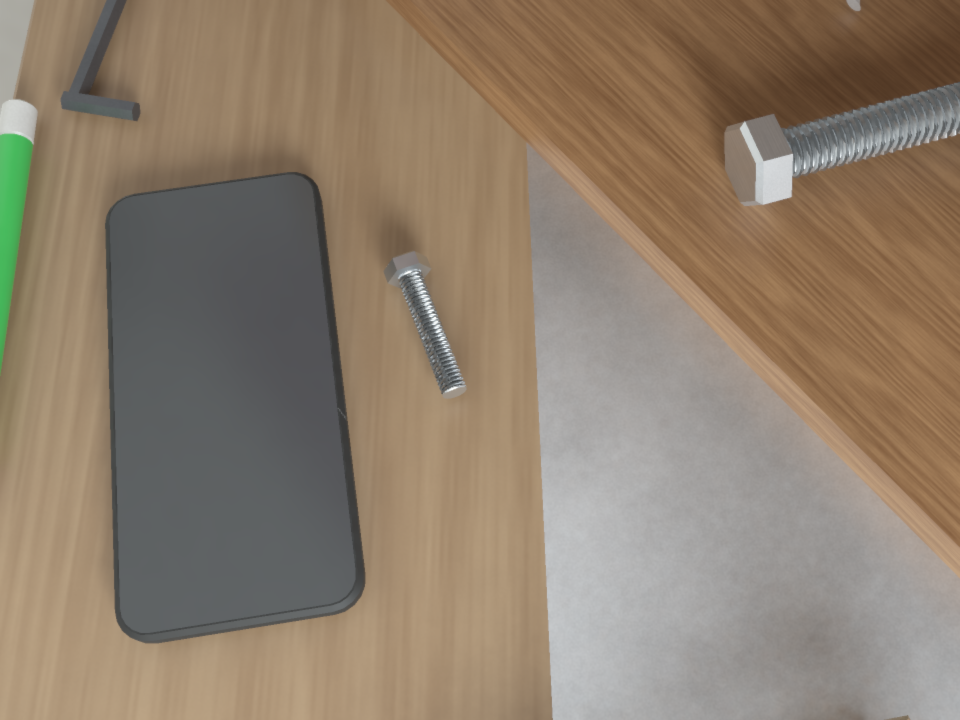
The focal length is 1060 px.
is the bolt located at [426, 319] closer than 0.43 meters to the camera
yes

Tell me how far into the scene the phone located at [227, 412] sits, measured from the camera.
0.311 meters

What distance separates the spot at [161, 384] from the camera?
0.314 meters

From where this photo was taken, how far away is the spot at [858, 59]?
0.349 meters

